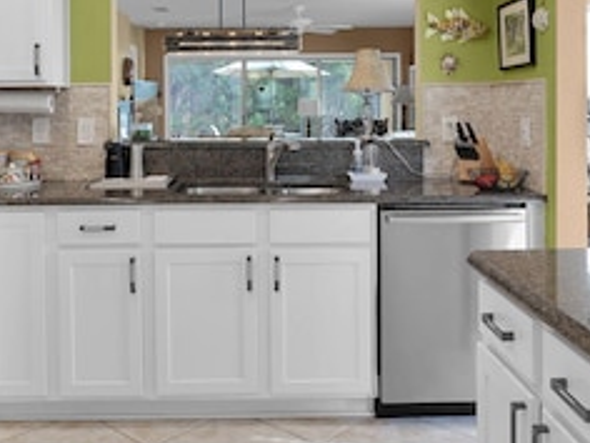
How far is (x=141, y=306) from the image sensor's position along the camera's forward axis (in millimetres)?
2960

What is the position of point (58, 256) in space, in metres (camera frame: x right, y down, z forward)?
(-0.94, 0.13, 2.91)

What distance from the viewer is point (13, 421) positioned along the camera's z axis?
308 centimetres

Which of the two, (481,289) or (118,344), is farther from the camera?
(118,344)

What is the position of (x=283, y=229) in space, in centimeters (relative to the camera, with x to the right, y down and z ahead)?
(-5, 2, 293)

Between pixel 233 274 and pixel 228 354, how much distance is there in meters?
0.32

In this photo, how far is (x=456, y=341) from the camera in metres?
3.03

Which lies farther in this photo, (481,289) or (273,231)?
(273,231)

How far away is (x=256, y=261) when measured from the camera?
2952 millimetres

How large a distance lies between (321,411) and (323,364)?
20 cm

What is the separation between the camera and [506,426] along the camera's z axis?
1.71 metres

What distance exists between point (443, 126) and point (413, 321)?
101 cm

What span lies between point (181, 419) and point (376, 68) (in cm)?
196

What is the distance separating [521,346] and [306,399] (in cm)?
160

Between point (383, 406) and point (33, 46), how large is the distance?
209 cm

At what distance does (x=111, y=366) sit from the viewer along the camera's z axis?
3.00m

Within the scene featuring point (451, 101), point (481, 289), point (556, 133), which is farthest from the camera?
point (451, 101)

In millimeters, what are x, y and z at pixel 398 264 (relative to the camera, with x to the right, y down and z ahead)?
(406, 151, 2957)

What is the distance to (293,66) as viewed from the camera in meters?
10.6

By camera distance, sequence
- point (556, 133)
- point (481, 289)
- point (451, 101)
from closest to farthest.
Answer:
point (481, 289) < point (556, 133) < point (451, 101)

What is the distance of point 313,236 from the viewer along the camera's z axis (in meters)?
2.94

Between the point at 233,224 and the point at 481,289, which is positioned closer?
the point at 481,289

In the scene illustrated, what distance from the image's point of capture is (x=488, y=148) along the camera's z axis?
3307 mm
